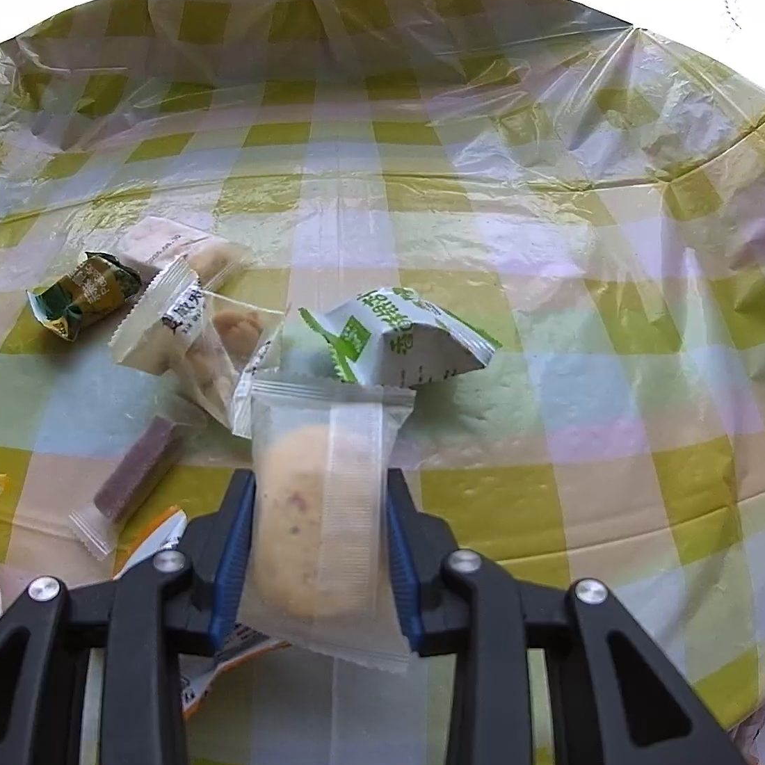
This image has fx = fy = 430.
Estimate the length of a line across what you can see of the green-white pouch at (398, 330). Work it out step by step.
True size ≈ 4.0 cm
Endpoints: (388, 287), (413, 389)
Size in the image = √((413 - 388)² + (389 - 287)²) = 105 px
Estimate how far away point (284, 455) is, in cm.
11.0
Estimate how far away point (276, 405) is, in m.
0.12
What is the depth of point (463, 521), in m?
0.14
